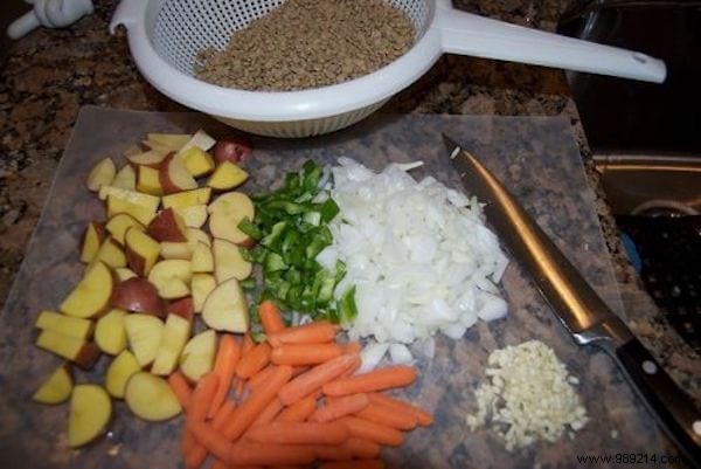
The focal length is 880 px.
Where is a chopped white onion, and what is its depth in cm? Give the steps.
Location: (410, 259)
Opposite edges: (342, 158), (462, 336)
Size in pixels = sqrt((462 - 342)**2 + (336 - 158)**2) = 215 px
True size ~ 15.0 cm
Distance from the camera = focal length * true size / size in pixels = 880 * 15.0 / 215 = 61.4 cm
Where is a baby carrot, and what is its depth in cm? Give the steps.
Location: (299, 433)
Opposite edges: (247, 433), (348, 433)
Size in pixels = 348 - 247 = 101 px
True size ~ 6.4 cm
Distance from the camera = focal length * true size / size in pixels = 880 * 6.4 / 101 = 55.8 cm
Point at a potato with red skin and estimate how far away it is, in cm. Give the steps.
Location: (138, 297)
Opposite edges: (115, 289), (164, 308)
Size in pixels = sqrt((164 - 115)**2 + (308 - 289)**2) = 53 px
True size ~ 3.5 cm
Distance from the camera = focal length * true size / size in pixels = 880 * 3.5 / 53 = 58.1 cm
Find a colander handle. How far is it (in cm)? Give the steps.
Location: (541, 47)
Opposite edges: (438, 26), (665, 73)
Size in pixels = sqrt((665 - 438)**2 + (73 - 26)**2) = 232 px
True size ~ 15.8 cm
Distance from the camera = focal length * true size / size in pixels = 880 * 15.8 / 232 = 59.9 cm
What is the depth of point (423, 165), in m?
0.687
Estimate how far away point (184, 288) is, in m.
0.607
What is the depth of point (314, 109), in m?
0.567
